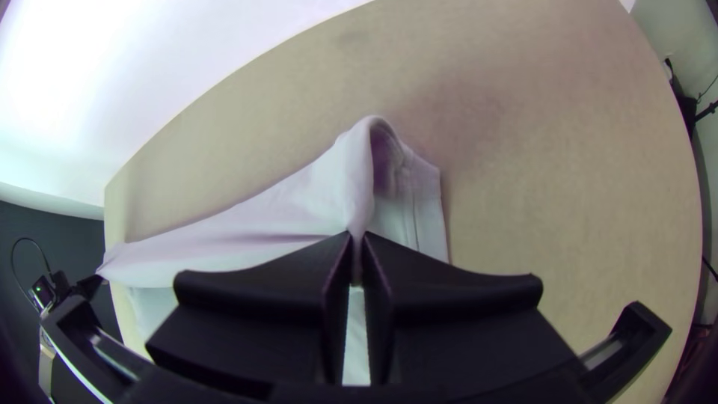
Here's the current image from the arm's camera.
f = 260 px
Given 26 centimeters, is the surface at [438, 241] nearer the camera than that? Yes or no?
Yes.
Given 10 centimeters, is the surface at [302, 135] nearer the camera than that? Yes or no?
No.
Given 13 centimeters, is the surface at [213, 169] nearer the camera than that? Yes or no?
No.
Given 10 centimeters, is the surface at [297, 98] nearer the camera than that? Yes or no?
No.
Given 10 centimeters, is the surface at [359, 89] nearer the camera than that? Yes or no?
No.
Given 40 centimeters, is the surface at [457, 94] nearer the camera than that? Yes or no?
Yes.
